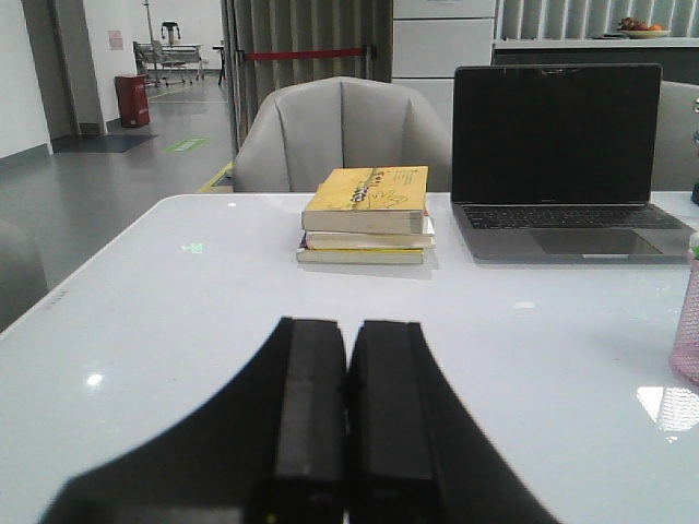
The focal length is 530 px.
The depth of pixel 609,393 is 42 centimeters.
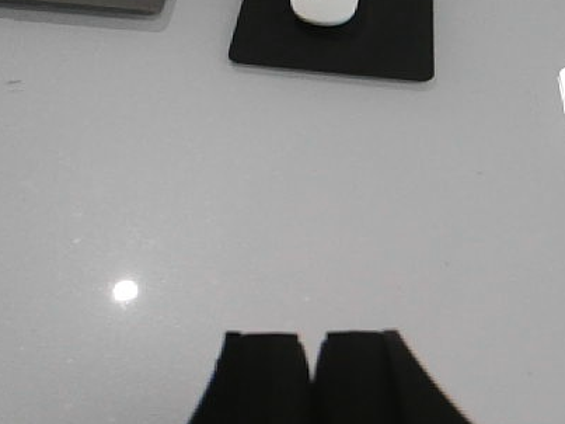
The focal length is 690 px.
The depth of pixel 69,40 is 56 centimeters.
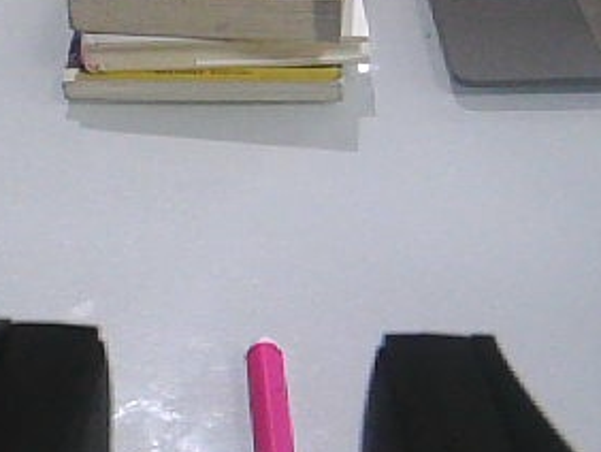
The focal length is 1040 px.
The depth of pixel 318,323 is 47 centimeters.
